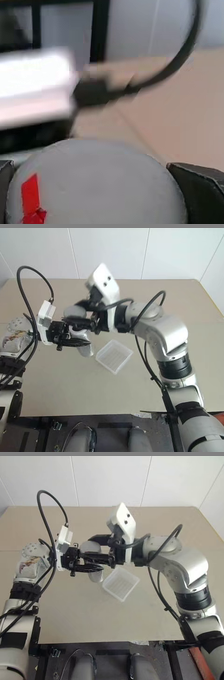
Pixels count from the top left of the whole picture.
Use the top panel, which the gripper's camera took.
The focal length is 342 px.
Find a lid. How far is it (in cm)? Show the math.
Location: (95, 219)
Edge pixels: (7, 221), (187, 221)
Size in pixels = 187 - 7 = 180 px
Physical size ~ 4.5 cm
Distance from the camera = focal length * physical size / size in pixels = 342 * 4.5 / 180 = 8.6 cm
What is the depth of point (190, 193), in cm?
8.7
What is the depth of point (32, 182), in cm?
9.4
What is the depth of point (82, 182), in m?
0.093
